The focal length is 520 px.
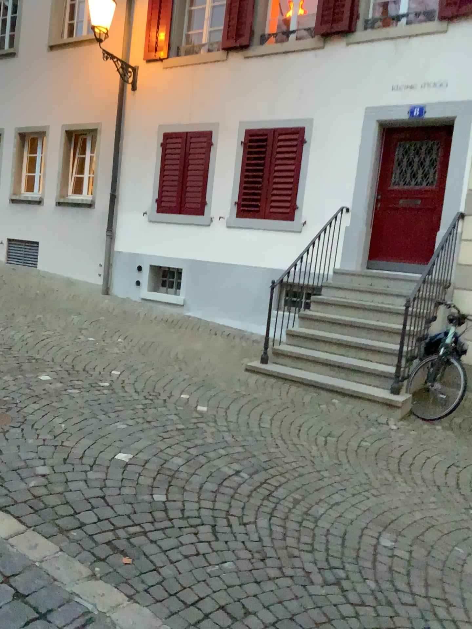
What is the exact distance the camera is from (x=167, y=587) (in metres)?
2.14

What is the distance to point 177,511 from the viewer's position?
107 inches

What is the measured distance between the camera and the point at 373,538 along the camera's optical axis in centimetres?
278

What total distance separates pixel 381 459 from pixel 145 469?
5.94ft

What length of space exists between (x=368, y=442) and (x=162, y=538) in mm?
2259

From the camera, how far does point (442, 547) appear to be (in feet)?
9.18

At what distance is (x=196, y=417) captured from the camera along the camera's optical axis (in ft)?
13.6

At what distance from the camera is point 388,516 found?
120 inches

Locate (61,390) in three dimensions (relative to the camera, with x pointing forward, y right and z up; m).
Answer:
(4.20, -1.40, -0.67)

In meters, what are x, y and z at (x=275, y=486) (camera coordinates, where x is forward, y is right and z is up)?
(3.17, 0.24, -1.09)

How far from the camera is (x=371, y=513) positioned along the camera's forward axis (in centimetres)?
304

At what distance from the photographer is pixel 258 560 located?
2420mm

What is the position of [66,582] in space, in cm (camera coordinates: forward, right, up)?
(204, -66, -108)

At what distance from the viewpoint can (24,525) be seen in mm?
2346

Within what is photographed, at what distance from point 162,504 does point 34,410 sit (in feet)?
4.74
